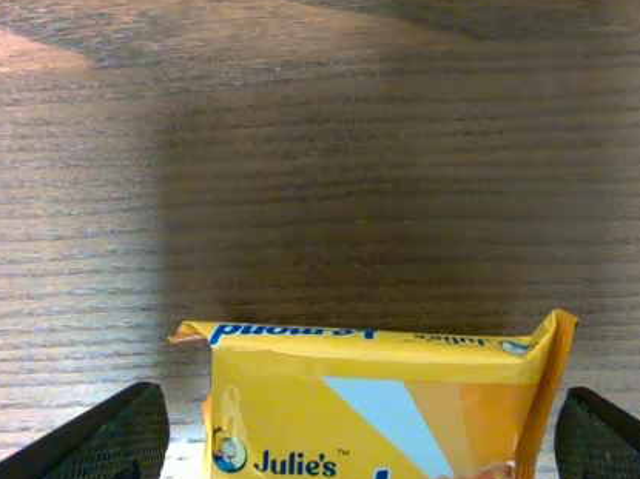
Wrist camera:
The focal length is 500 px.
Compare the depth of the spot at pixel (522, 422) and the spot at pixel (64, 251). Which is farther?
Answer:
The spot at pixel (64, 251).
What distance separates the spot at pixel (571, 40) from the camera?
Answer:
98 mm.
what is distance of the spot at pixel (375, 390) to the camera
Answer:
86 mm.
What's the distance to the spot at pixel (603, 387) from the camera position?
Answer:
108 mm.
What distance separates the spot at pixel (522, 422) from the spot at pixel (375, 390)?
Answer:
26 mm.
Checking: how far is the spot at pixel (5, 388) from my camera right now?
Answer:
118 mm.
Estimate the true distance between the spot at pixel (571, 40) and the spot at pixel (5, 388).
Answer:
145 mm.
